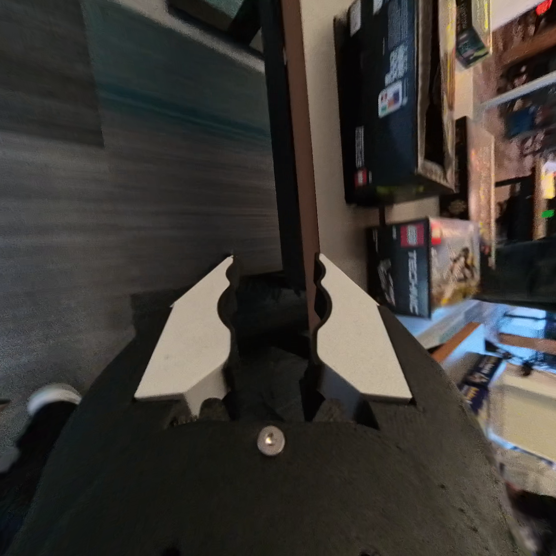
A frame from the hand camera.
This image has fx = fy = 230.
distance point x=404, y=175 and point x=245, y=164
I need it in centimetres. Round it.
Approximately 87 centimetres.
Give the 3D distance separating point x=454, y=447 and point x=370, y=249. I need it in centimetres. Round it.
Approximately 35 centimetres.
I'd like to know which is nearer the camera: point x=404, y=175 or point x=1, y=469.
Point x=404, y=175.
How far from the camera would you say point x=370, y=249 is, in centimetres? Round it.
Approximately 37 centimetres.
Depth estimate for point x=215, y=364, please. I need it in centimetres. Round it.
Approximately 7 centimetres.
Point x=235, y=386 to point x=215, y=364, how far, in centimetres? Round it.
Approximately 105 centimetres.
